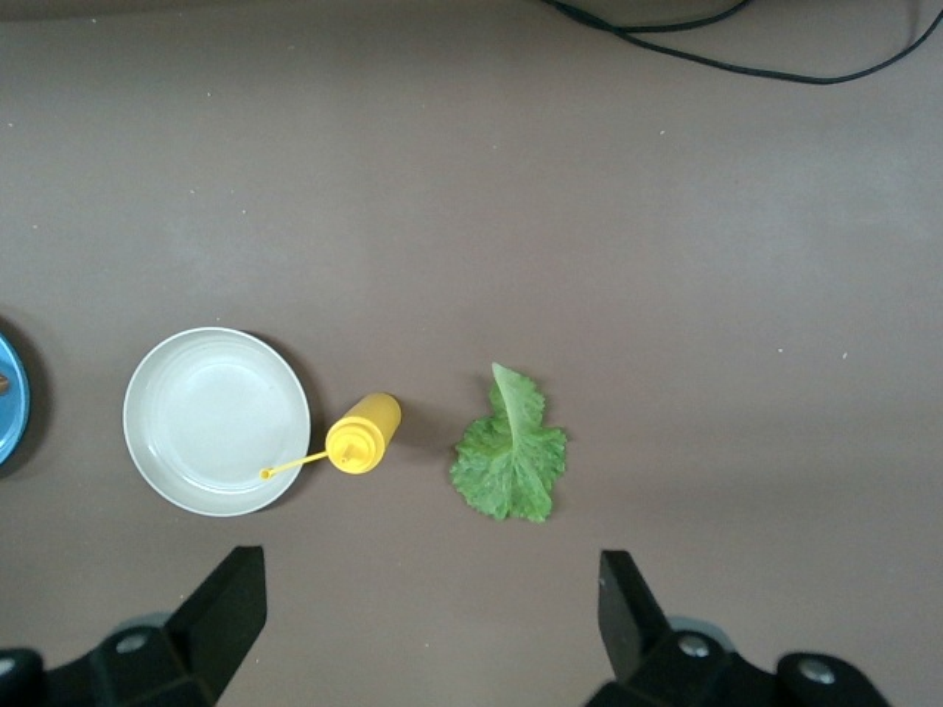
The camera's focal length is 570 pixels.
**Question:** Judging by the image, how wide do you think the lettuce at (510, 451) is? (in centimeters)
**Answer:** 11 centimeters

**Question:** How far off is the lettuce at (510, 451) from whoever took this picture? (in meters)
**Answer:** 0.58 meters

